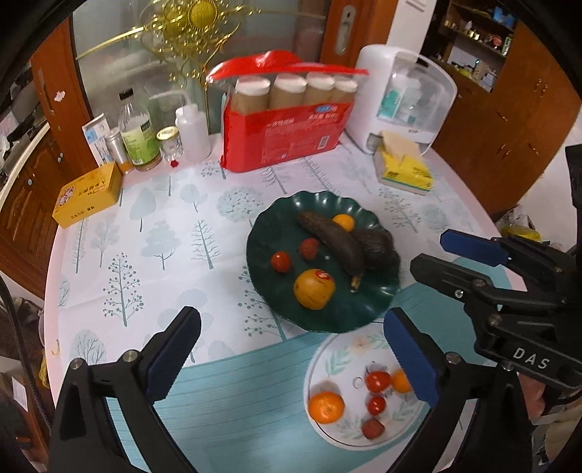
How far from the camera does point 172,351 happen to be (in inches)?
3.04

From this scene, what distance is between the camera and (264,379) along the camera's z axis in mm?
251

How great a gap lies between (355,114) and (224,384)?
608 mm

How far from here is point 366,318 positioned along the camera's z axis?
0.946 ft

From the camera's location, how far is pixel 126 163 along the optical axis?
1.276 feet

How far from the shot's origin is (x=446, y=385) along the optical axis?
0.051m

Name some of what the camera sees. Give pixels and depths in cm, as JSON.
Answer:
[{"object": "white plate", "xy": [327, 355], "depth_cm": 27.6}]

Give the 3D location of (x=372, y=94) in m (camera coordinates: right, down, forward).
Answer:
(0.183, -0.337, 0.388)

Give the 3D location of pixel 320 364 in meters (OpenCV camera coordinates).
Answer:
(0.041, 0.158, 0.268)

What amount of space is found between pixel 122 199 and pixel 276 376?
17.55 inches

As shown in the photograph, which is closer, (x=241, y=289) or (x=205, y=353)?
(x=205, y=353)

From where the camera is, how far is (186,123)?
361 millimetres

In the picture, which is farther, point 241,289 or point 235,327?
point 241,289

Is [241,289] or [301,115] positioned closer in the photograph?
[241,289]

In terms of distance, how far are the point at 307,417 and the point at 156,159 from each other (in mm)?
562

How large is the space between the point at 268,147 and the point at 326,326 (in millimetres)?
326

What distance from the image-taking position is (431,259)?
114 mm

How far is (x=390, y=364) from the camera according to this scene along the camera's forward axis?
0.896 feet
